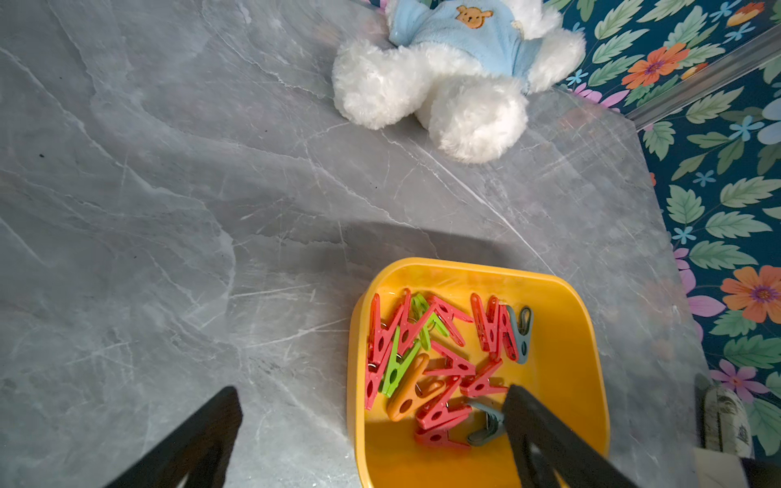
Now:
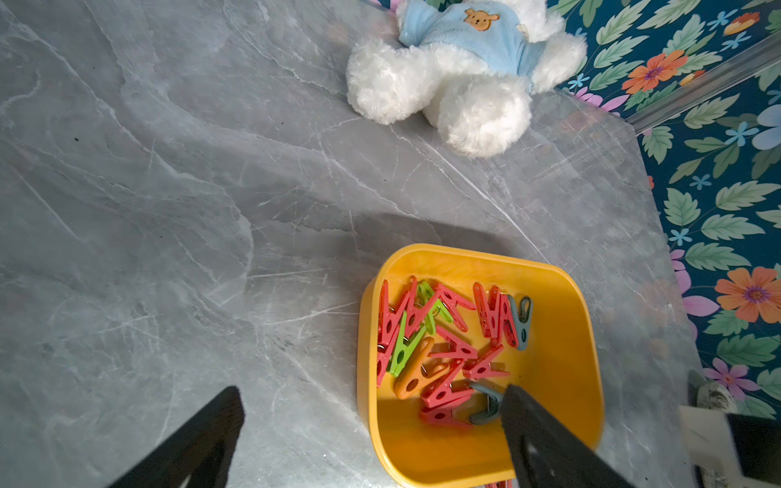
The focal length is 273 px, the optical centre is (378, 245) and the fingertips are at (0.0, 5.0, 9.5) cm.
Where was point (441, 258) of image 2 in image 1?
[436, 271]
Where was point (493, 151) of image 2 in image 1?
[487, 157]
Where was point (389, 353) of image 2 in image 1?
[381, 372]
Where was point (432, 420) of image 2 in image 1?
[427, 443]
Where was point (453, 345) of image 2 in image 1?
[449, 361]
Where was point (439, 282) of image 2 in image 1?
[434, 295]
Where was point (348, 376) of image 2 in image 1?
[338, 398]
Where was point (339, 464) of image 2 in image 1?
out of view
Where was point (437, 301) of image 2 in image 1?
[432, 315]
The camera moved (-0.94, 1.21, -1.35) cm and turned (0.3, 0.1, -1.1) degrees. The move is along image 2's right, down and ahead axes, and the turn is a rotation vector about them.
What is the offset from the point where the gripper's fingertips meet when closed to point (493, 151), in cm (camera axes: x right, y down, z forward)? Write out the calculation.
Same point in image 1: (487, 157)
Lens distortion: small, but non-square pixels can throw off triangulation
Depth ≈ 24.1 cm
Right of the camera ≈ 10.2 cm
Down from the camera ≈ -7.8 cm
From the fingertips = (right, down, depth) - fingertips = (10.2, -7.8, 24.1) - (0.0, 5.0, 9.5) = (10.2, -12.8, 14.6) cm
Is that point where the fingertips would close? no
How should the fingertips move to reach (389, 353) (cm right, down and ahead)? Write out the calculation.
Same point in image 1: (381, 372)
Lens distortion: small
With the camera's turn undone = (381, 372) rotated by (-0.3, -0.1, 1.1) degrees = (378, 374)
Shift in y = 374 - 353 = 21 px
Pixels from centre = 374 - 245 = 129 px
Depth = (focal length · move down - pixels from centre · move ahead) / shift = (273 · 1.21 - 129 · (-1.35)) / 21 = (330.33 - (-174.15)) / 21 = 504.48 / 21 = 24.0 cm
Right of the camera ≈ 1.0 cm
Down from the camera ≈ 8.9 cm
From the fingertips = (right, down, depth) - fingertips = (1.0, 8.9, 24.0) - (0.0, 5.0, 9.5) = (1.0, 3.9, 14.5) cm
Is that point where the fingertips would close? no
